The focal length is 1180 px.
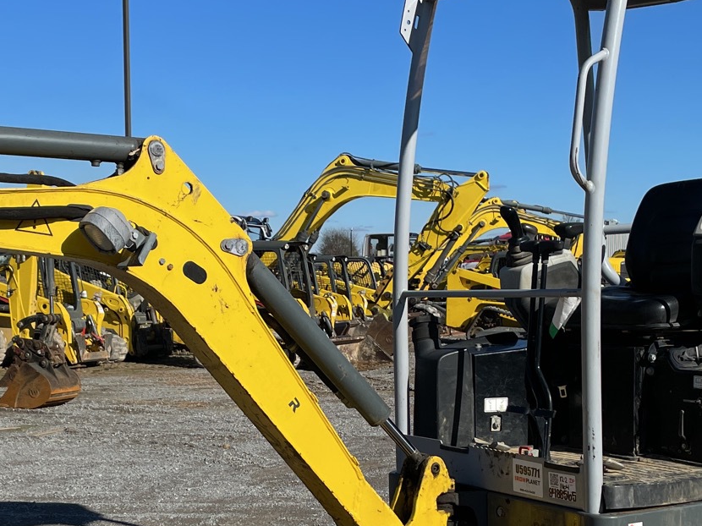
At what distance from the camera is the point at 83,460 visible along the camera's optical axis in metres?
11.9

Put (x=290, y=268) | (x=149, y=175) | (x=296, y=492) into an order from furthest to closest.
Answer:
1. (x=290, y=268)
2. (x=296, y=492)
3. (x=149, y=175)

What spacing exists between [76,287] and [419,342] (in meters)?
17.6

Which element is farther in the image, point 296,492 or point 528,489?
point 296,492

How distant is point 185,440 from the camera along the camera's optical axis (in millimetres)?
13461

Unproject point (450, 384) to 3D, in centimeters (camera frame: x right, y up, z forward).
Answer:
(44, -54, 522)

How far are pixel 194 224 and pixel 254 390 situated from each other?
66 cm

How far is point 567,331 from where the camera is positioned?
17.3 ft

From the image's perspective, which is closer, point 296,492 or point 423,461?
point 423,461

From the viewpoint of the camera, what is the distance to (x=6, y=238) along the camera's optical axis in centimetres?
393

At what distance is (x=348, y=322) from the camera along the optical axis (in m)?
24.7

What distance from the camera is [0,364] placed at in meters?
19.8

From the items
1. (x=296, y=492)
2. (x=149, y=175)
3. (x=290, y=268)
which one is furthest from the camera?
(x=290, y=268)

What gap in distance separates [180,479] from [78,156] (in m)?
7.14

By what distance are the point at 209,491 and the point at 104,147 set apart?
6551mm

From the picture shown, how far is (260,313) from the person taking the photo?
4.51 m

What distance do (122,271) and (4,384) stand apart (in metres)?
16.0

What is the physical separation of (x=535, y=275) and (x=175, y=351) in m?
21.1

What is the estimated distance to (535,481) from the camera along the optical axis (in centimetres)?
466

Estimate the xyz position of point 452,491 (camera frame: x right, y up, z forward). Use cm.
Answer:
(42, -96, 490)

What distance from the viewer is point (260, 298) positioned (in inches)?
178

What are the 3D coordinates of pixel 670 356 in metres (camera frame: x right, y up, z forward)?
(1.35, -0.40, 5.06)
